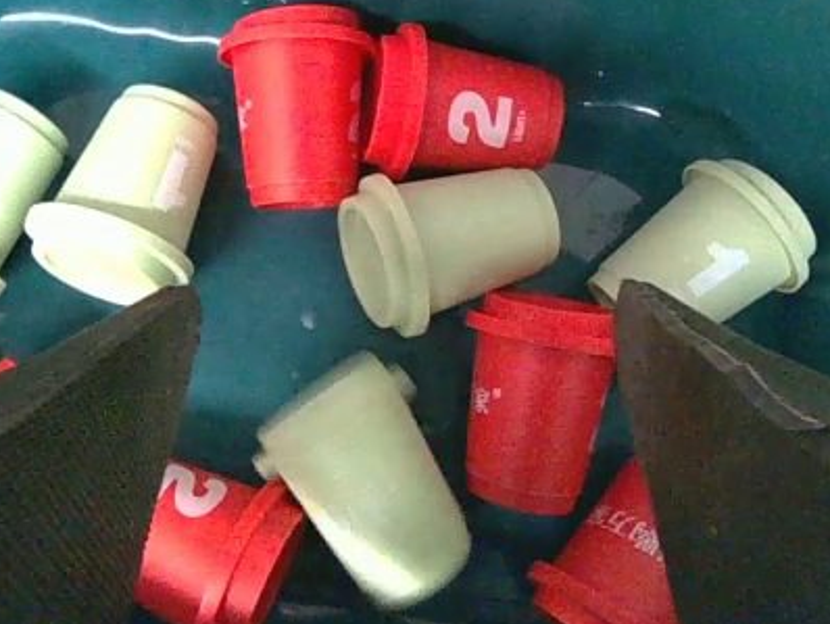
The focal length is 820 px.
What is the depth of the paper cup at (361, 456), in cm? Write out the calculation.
Real span ≈ 4.6 cm
Endpoints: (307, 393), (460, 569)
Span in the image = √((460 − 307)² + (569 − 393)²) = 233 px
Distance from the camera = focal length × real span / span in the image = 820 × 4.6 / 233 = 16.2 cm
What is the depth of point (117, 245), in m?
0.17
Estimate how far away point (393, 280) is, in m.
0.17
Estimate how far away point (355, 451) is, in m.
0.16
